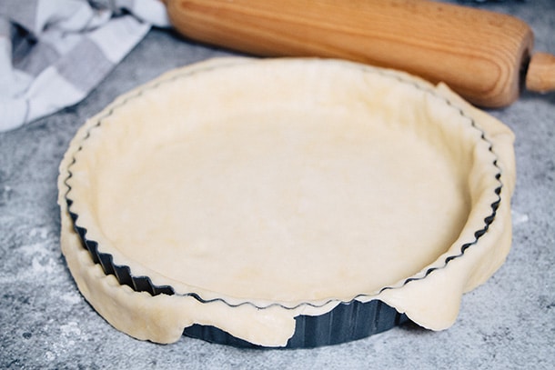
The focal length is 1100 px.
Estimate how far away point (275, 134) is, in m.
0.717
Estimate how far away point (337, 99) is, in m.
0.733
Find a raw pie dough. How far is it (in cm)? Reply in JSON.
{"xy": [285, 196], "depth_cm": 66.2}
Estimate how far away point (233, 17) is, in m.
0.791
